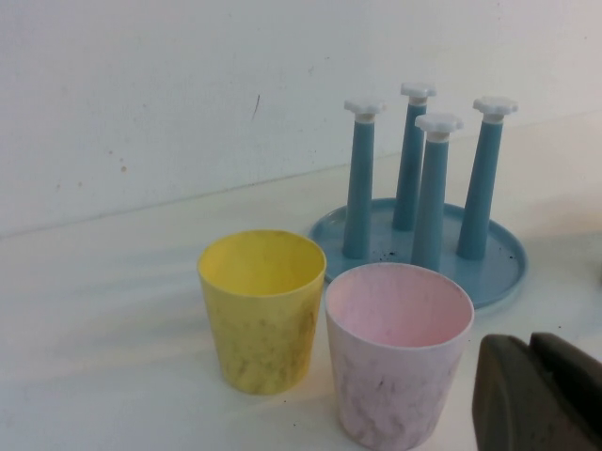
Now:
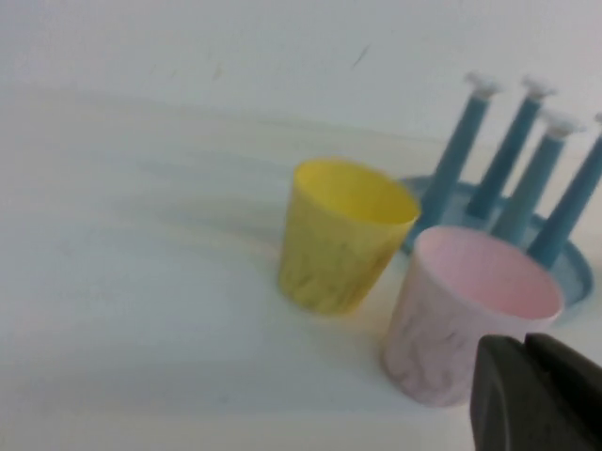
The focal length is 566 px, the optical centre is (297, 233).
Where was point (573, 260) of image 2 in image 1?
[505, 239]
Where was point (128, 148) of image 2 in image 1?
[45, 287]
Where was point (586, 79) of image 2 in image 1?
[465, 61]
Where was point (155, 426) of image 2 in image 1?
out of view
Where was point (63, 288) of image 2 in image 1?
out of view
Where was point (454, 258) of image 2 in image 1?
[371, 298]
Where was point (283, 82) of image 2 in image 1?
[182, 165]
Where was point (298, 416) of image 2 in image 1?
out of view
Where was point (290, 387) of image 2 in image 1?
out of view
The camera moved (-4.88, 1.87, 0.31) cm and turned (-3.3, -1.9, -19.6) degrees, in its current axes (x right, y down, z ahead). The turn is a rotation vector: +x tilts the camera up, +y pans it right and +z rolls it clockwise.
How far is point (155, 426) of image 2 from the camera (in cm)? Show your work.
In image 1: out of view, so can't triangulate
Depth by eye: about 26.6 cm
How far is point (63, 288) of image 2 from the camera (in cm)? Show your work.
In image 1: out of view, so can't triangulate
Depth by eye: about 32.0 cm
